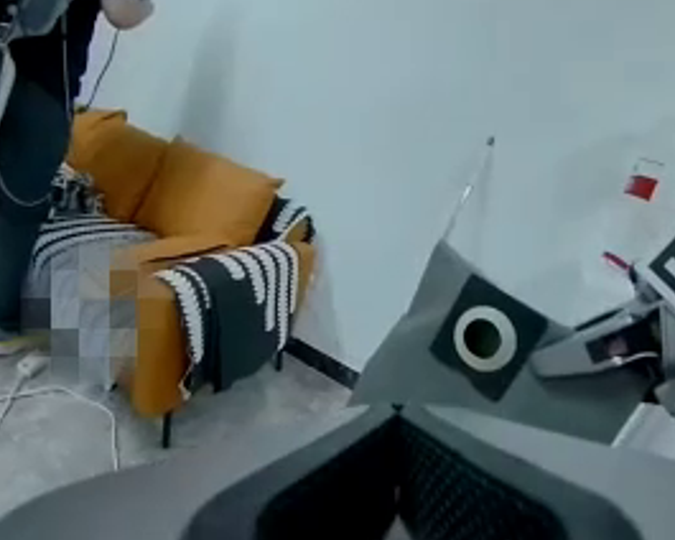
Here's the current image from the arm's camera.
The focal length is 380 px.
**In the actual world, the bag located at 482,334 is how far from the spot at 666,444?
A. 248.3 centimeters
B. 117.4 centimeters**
B.

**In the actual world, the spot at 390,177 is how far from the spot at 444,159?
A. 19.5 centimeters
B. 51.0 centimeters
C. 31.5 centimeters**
A.

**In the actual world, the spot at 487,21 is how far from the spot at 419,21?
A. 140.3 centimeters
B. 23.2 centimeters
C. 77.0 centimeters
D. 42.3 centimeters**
B.

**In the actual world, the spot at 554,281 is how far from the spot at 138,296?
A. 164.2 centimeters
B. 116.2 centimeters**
B.

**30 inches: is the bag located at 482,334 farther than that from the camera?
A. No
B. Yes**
A.

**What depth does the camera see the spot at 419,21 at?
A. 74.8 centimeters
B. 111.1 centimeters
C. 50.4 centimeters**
B.

